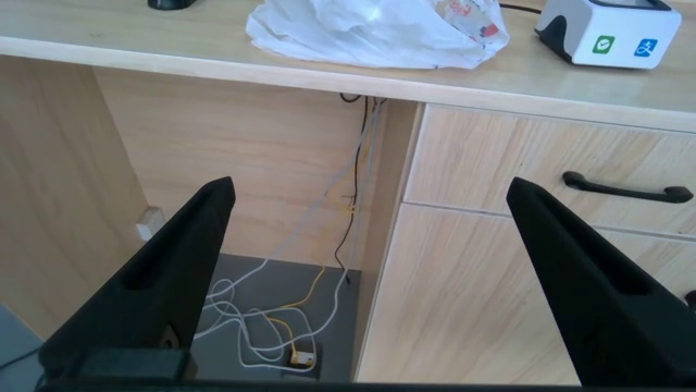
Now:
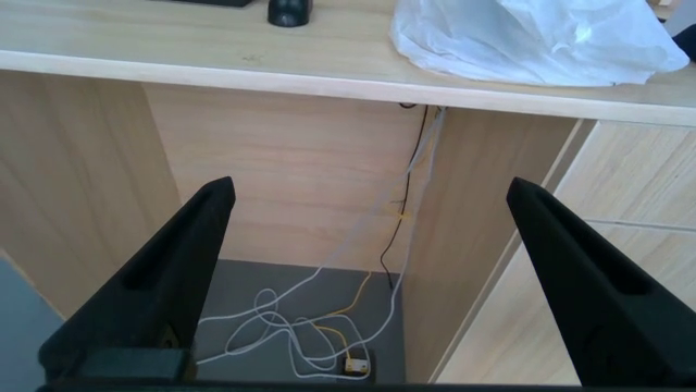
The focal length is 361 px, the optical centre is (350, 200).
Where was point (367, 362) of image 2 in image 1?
[313, 355]
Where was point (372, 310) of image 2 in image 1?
[325, 305]
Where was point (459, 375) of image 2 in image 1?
[379, 367]
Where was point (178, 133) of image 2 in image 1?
[131, 121]
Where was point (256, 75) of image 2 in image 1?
[74, 49]
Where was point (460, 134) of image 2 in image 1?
[387, 127]
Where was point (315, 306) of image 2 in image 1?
[270, 298]
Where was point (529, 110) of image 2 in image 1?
[347, 90]
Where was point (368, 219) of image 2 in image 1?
[321, 213]
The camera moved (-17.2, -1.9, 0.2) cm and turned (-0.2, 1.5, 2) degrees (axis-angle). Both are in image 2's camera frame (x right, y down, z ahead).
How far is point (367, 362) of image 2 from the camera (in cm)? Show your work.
Match in image 1: (313, 355)
Lens distortion: small
With the camera's turn undone = (313, 355) rotated by (0.2, -1.5, -2) degrees = (309, 355)
Disparity in x = 309 - 367 = -58 px
Pixels from centre = 309 - 350 = -41 px
Depth = (focal length * move right - pixels from centre * move ahead) / disparity = (361 * (-17.2) - (-41) * 0.2) / (-58) = (-6209.2 - (-8.2)) / (-58) = -6201 / (-58) = 106.9 cm
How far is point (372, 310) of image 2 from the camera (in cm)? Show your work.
Match in image 1: (325, 305)
Lens distortion: small
With the camera's turn undone = (325, 305) rotated by (0.2, -1.5, -2) degrees = (319, 305)
Disparity in x = 319 - 372 = -53 px
Pixels from centre = 319 - 350 = -31 px
Depth = (focal length * move right - pixels from centre * move ahead) / disparity = (361 * (-17.2) - (-31) * 0.2) / (-53) = (-6209.2 - (-6.2)) / (-53) = -6203 / (-53) = 117.0 cm
